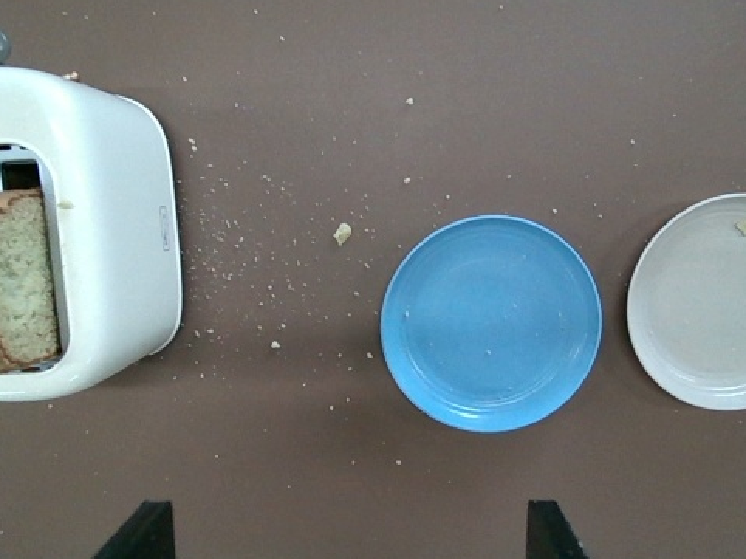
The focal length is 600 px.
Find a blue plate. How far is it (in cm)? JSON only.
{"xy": [489, 310], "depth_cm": 55.3}
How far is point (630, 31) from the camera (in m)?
0.526
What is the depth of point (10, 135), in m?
0.379
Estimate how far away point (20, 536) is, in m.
0.588
